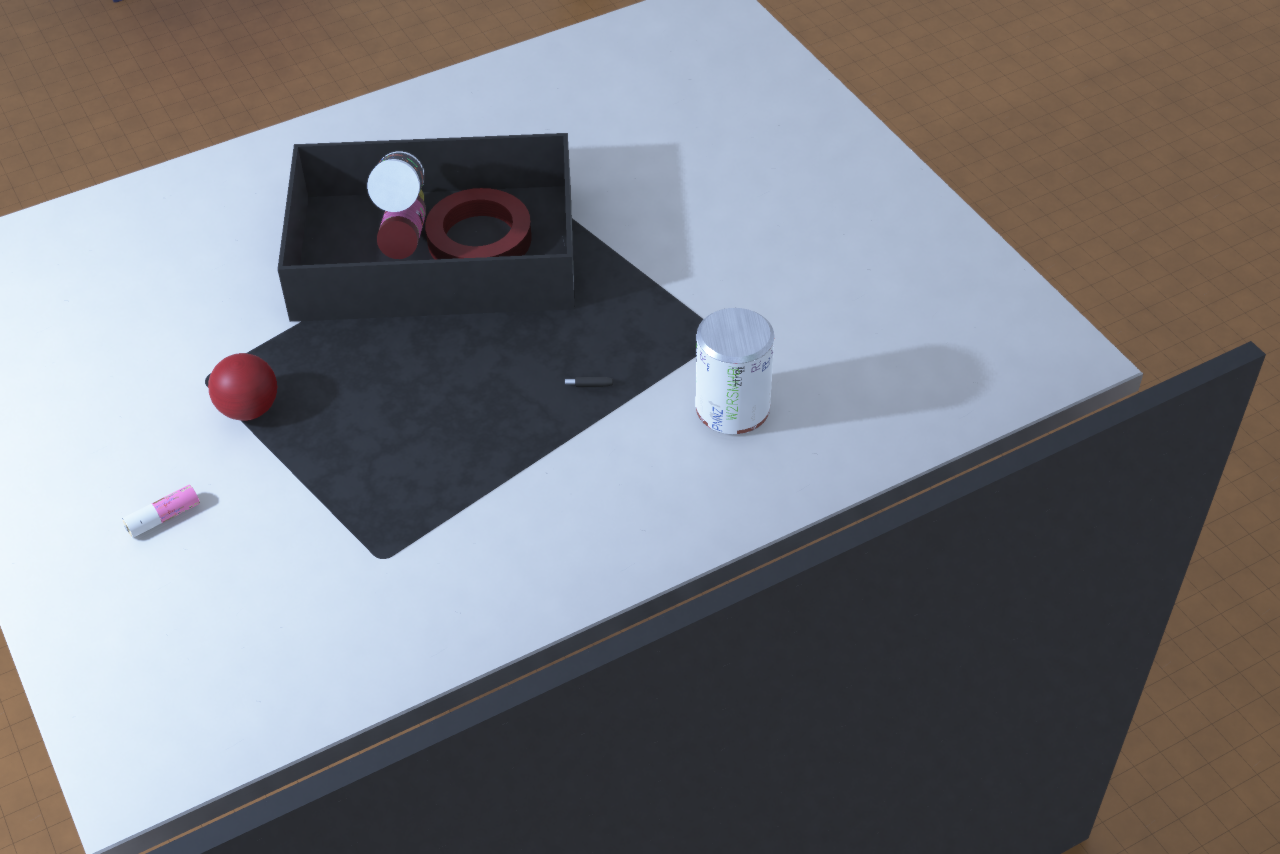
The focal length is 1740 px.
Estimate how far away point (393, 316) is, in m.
1.828
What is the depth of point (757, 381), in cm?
166.1
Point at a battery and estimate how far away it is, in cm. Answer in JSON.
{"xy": [160, 511], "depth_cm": 163.6}
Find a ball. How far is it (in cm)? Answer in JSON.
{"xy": [242, 386], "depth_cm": 168.6}
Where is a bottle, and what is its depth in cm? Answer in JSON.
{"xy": [396, 181], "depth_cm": 176.2}
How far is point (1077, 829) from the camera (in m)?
2.235
